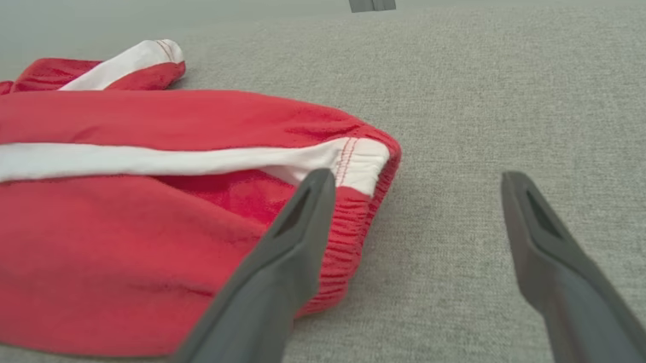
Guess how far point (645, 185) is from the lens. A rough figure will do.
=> From the lens, point (645, 185) is about 162 mm away.
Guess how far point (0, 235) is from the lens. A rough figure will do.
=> From the lens, point (0, 235) is about 199 mm away.
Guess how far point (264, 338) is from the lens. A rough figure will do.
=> From the lens, point (264, 338) is about 74 mm away.
